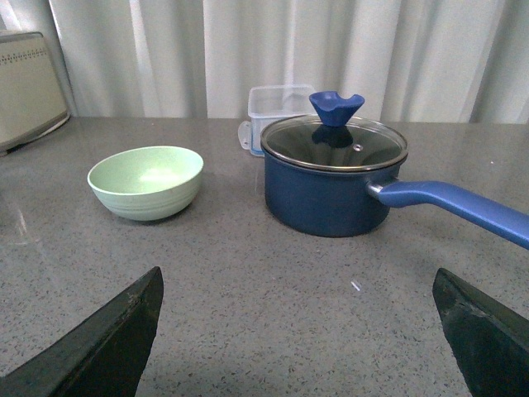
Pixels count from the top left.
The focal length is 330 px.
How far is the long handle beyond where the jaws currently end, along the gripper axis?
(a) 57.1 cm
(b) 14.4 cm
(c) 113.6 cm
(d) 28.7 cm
(b)
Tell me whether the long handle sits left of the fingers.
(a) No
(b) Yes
(a)
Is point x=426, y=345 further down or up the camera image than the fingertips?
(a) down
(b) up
(a)
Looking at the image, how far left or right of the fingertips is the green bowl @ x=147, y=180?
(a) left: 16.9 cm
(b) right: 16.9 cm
(a)
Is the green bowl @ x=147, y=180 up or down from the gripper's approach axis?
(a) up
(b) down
(b)
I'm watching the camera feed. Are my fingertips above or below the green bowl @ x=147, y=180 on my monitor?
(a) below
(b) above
(a)
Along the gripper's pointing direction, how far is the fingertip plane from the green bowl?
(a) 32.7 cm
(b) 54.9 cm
(a)
